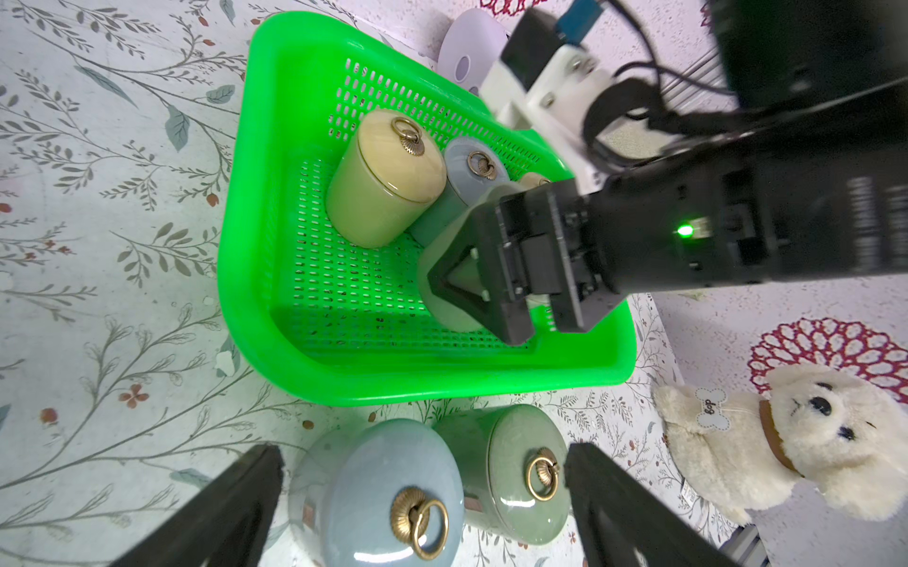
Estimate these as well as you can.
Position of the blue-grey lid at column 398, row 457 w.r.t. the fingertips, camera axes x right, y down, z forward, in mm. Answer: (-17, 35, 68)
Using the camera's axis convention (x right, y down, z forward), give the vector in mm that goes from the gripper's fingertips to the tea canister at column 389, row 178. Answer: (-31, -119, 132)
